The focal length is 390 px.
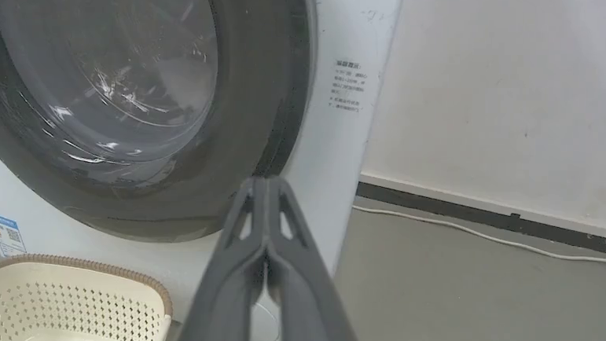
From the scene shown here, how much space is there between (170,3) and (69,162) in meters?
0.24

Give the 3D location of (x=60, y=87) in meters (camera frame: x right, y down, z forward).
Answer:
(-0.327, -0.112, 0.480)

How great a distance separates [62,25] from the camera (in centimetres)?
43.9

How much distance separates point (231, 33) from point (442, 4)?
60.6 centimetres

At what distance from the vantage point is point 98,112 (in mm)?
497

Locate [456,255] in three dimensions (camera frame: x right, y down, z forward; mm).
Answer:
(336, 189, 896)

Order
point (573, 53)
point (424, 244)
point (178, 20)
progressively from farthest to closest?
point (424, 244)
point (573, 53)
point (178, 20)

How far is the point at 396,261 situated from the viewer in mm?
857

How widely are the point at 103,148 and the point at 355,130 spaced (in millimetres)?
332

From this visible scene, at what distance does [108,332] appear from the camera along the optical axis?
0.58 metres

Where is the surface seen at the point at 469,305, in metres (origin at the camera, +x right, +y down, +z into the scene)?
(0.317, 0.260, 0.778)

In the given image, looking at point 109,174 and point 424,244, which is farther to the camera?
point 424,244

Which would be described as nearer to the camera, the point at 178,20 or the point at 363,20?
the point at 363,20

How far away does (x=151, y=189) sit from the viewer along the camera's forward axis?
1.406ft

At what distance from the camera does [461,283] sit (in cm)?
82.6

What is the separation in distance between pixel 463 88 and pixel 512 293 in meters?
0.43

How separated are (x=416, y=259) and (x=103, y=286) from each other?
2.074 feet

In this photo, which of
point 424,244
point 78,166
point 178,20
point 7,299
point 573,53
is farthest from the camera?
point 424,244

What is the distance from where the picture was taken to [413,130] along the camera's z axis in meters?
0.92

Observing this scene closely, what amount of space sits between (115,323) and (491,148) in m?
0.84

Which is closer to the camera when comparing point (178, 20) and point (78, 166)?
point (178, 20)

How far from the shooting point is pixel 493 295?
80.8 centimetres

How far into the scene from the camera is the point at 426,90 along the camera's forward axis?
876mm
